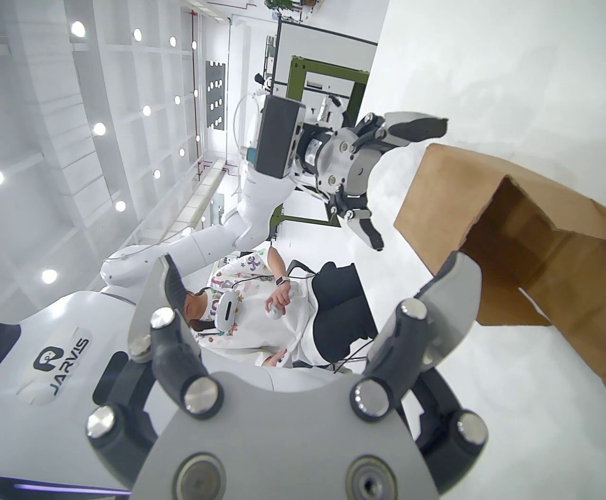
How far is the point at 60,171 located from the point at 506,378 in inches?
209.59

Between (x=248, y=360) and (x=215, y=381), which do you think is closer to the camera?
(x=215, y=381)

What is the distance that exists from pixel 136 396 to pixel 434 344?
0.098 meters

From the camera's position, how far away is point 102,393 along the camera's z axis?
0.260 m

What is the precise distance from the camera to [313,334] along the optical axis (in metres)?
0.837

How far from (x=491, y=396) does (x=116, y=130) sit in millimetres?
5621

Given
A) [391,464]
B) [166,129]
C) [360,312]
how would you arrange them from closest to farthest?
1. [391,464]
2. [360,312]
3. [166,129]

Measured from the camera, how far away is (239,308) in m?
0.930

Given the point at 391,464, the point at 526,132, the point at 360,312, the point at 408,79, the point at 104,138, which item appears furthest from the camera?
the point at 104,138

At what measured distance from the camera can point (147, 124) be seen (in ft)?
15.405

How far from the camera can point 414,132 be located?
190mm

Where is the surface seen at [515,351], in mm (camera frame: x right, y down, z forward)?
(175, 97, 163)

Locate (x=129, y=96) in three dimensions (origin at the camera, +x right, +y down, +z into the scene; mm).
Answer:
(-3262, -2601, 4074)

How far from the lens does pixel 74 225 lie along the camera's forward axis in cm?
373.8

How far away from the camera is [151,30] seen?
4094 millimetres

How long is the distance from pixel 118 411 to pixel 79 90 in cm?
551.9

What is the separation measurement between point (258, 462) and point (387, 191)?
40.3 cm

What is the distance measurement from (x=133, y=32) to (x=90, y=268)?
4445 mm

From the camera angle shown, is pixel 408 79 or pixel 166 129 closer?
pixel 408 79

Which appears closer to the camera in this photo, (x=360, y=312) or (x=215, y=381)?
(x=215, y=381)

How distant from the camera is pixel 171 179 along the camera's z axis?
5.869 m

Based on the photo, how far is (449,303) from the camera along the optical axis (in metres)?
0.077

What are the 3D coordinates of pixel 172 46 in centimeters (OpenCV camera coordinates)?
(-279.5, -409.0, 467.9)
